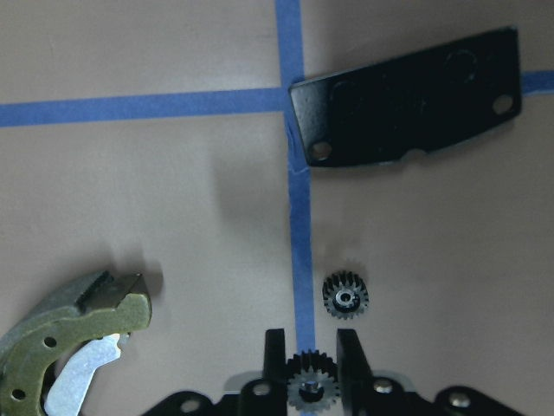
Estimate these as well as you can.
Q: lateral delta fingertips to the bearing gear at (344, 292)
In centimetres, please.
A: To be in line with the bearing gear at (344, 292), the fingertips should slide 1.9 cm to the right.
